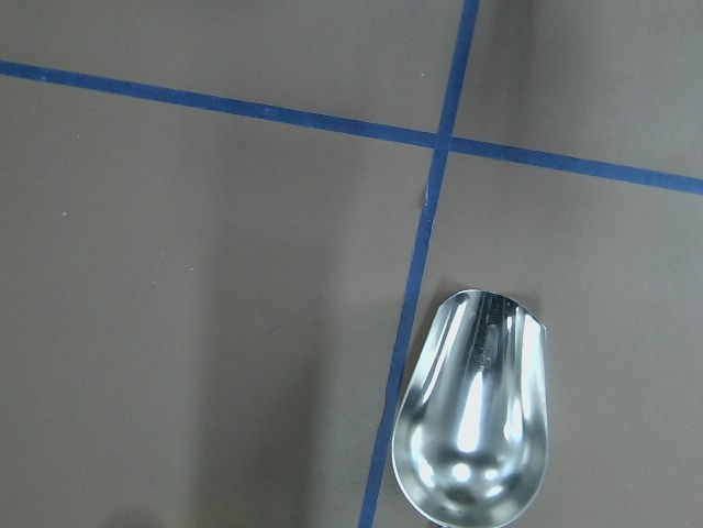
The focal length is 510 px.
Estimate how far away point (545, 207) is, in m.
0.342
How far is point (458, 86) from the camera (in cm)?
34.0
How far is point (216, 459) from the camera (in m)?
0.376
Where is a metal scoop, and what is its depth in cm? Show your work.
Location: (472, 411)
Opposite edges: (400, 408), (546, 408)
Size in the image = 546 − 400 = 146 px
Actual size ≈ 9.6 cm
Distance from the camera = focal length × actual size / size in the image = 510 × 9.6 / 146 = 33.5 cm
